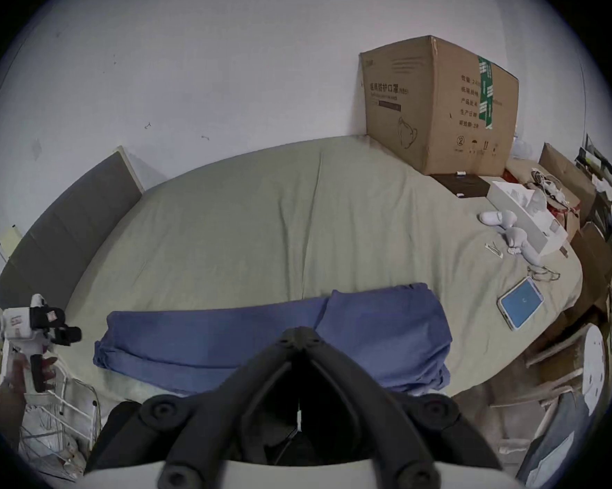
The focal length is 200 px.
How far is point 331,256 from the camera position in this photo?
382 millimetres

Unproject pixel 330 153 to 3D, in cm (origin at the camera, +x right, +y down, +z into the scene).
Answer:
(11.1, -39.8, 80.5)

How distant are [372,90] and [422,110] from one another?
429 millimetres

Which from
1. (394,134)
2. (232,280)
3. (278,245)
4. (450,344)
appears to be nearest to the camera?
(450,344)

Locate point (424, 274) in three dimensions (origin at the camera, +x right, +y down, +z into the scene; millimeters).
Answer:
(221, 54, 322)

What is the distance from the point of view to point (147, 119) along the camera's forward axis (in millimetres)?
753

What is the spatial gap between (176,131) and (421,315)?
4.415ft

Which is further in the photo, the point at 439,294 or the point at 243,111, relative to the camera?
the point at 243,111

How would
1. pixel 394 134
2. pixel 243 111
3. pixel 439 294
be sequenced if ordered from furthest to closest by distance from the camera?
pixel 243 111 > pixel 394 134 > pixel 439 294

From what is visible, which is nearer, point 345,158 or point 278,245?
point 278,245

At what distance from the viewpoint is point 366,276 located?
1.111 ft

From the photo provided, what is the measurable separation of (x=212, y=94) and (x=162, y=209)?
67.1 centimetres

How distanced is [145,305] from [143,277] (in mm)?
105

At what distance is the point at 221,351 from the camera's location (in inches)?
10.12

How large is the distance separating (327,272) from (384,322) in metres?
0.139

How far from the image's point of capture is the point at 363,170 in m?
0.647

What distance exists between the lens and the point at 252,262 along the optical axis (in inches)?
15.68

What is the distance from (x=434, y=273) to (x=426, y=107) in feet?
1.793

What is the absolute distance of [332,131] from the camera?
102.1 cm

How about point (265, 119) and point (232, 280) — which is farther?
point (265, 119)

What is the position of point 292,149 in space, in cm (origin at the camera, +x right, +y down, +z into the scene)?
(-6.6, -47.8, 92.3)

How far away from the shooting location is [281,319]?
0.292 metres

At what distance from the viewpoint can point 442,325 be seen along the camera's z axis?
23.6 centimetres
